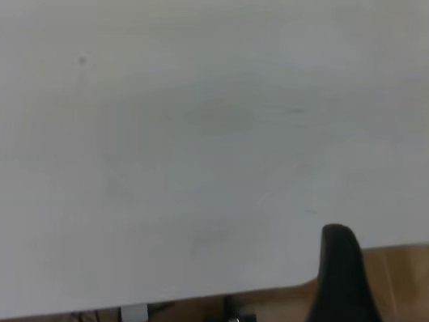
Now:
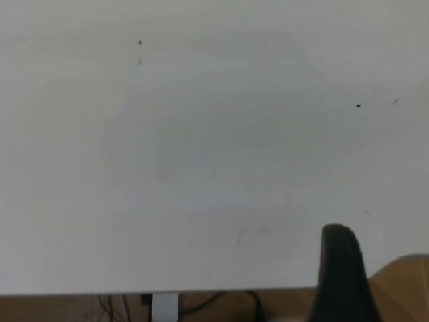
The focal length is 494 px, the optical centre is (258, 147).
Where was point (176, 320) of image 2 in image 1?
[146, 319]
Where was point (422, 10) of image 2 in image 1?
[358, 15]
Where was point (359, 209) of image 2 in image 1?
[308, 212]
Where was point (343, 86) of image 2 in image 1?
[287, 93]
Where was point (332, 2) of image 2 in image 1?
[271, 10]
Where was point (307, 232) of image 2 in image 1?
[259, 237]
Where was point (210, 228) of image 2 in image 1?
[165, 241]
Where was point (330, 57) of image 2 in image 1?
[273, 65]
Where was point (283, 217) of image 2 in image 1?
[236, 224]
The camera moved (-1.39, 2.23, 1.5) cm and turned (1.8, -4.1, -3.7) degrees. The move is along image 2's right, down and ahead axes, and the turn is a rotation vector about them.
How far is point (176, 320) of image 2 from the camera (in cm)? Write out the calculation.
Match in image 1: (146, 319)
Lens distortion: small
Without the rotation = (146, 319) rotated by (-1.8, 4.1, 3.7) degrees = (170, 328)
Shift in y = 328 - 320 = 8 px, too small to triangulate
Depth by eye: about 118.5 cm
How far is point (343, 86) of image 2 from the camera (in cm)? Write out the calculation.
Match in image 1: (287, 93)
Lens distortion: small
Without the rotation = (287, 93) rotated by (-1.8, 4.1, 3.7) degrees = (325, 111)
Shift in y = 111 - 86 = 25 px
Pixels from centre = 111 - 147 = -36 px
Depth = (focal length * move down - pixels from centre * move ahead) / shift = (494 * 2.23 - (-36) * 1.5) / 25 = (1101.62 - (-54)) / 25 = 1155.62 / 25 = 46.2 cm
